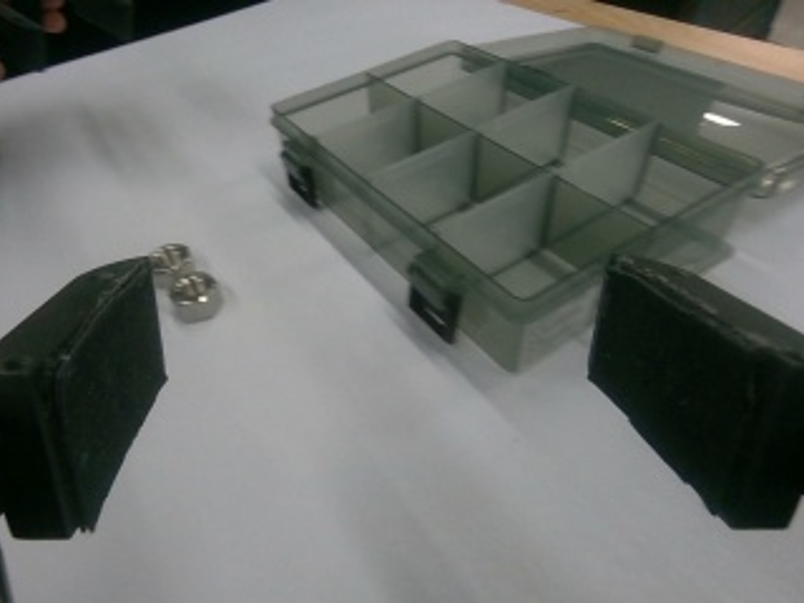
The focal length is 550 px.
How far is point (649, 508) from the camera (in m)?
0.163
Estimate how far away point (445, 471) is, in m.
0.181
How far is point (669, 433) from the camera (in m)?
0.083
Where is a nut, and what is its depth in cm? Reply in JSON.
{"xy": [197, 290], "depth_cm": 24.9}
